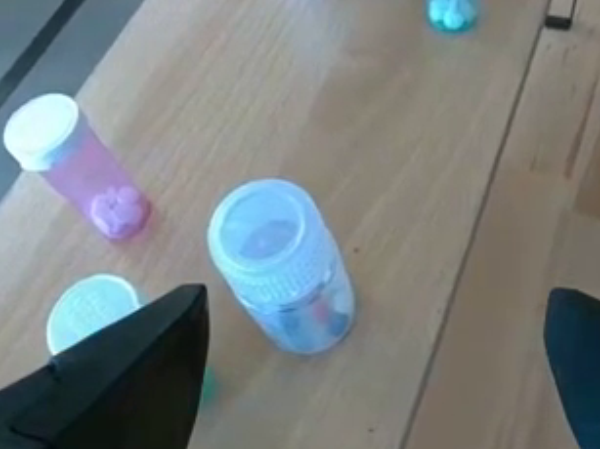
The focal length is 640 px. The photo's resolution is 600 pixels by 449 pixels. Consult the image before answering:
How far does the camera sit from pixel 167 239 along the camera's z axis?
9.87 inches

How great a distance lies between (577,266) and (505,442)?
109 millimetres

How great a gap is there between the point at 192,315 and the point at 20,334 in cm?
17.6

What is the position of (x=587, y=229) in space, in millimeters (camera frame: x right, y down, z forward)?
(171, 3, 368)

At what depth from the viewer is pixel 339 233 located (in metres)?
0.235

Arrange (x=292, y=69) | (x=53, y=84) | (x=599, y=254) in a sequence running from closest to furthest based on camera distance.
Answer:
1. (x=292, y=69)
2. (x=599, y=254)
3. (x=53, y=84)

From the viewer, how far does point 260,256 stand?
172mm

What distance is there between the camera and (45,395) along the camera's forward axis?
0.224 ft

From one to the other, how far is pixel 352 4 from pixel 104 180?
0.141 metres

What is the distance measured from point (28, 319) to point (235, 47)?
0.482ft

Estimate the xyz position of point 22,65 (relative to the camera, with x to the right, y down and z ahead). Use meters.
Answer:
(-0.815, -0.470, 1.890)

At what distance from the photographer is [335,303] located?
196 mm

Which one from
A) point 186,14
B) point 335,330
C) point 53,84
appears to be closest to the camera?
point 335,330

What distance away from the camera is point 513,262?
1.211 ft

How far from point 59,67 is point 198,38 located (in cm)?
171.4

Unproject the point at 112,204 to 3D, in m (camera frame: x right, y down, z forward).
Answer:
(-0.070, -0.008, 0.241)

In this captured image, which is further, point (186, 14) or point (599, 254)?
point (599, 254)

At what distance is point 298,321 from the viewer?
19.0 centimetres

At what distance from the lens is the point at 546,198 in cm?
38.4

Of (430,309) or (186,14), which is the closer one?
(430,309)

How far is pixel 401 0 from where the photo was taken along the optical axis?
286 mm

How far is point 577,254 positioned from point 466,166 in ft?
0.540
